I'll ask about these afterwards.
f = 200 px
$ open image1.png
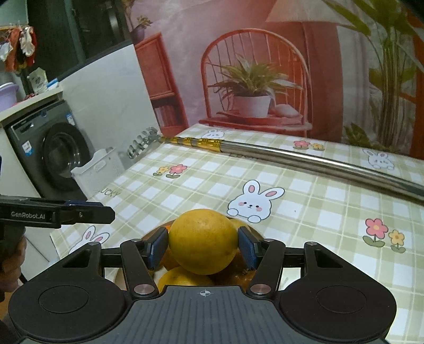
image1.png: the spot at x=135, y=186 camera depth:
43.9 centimetres.
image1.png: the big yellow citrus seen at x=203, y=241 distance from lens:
12.2 centimetres.
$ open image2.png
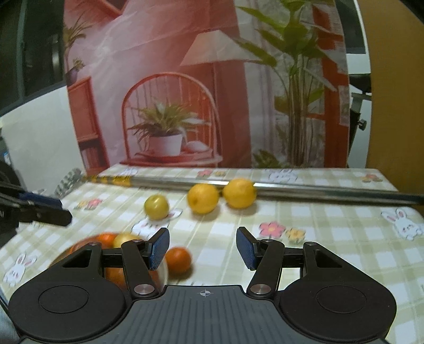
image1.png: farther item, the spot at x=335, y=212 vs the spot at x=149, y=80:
The spot at x=149, y=80.
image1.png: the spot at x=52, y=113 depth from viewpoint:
102.7 centimetres.
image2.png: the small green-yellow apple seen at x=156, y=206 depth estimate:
34.4 centimetres.
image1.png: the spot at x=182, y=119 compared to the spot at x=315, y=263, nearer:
The spot at x=315, y=263.
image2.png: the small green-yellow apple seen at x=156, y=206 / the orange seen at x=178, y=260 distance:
13.3 centimetres.
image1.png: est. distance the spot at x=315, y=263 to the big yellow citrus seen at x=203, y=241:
7.2 centimetres.
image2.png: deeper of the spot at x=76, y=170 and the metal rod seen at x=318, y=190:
The spot at x=76, y=170.
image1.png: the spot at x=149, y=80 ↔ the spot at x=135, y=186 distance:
66.1 centimetres.
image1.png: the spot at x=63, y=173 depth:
114.4 centimetres.
